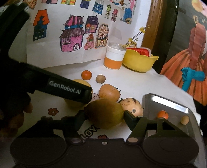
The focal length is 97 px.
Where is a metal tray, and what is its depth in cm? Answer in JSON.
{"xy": [168, 102], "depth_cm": 26.0}
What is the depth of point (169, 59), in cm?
63.2
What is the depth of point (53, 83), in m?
0.084
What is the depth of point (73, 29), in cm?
22.5
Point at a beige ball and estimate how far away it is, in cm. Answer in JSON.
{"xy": [184, 119], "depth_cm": 18.6}
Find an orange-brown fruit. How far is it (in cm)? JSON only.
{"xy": [109, 92], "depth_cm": 20.6}
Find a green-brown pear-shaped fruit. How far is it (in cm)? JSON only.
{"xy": [105, 114], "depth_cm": 12.3}
